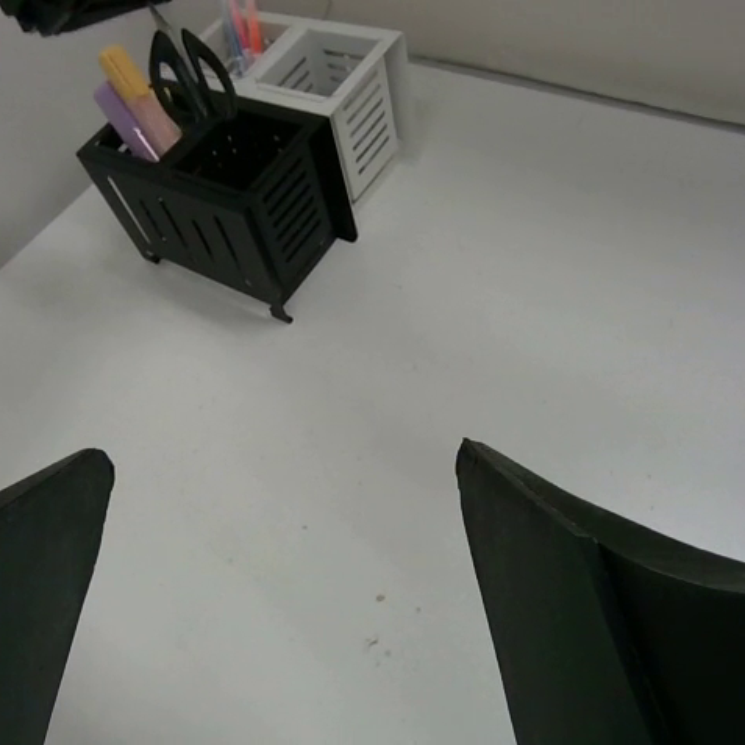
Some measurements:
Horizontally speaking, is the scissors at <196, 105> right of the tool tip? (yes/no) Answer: No
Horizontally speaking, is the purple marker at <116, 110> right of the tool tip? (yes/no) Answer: No
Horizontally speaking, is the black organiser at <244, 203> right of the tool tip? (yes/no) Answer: No
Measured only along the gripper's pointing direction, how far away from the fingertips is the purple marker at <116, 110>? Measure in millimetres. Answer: 404mm
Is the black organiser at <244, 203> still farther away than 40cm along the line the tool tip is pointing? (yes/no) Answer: No
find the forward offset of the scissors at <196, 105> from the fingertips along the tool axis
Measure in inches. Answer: 15.8in
